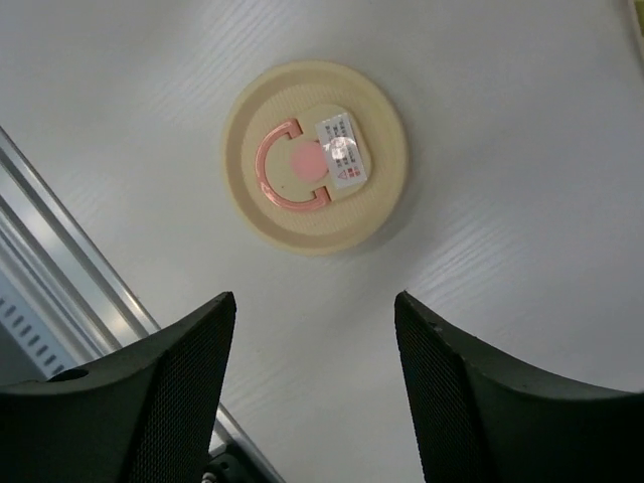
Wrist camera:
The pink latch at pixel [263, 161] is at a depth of 24.1 centimetres.
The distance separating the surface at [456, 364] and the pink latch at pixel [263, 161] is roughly 18.8 centimetres.
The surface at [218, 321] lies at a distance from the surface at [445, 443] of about 7.2 centimetres.
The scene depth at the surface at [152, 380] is 7.4 centimetres.
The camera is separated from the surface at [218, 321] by 12.3 centimetres.
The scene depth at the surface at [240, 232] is 27.4 centimetres.
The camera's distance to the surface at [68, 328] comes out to 32.8 centimetres.
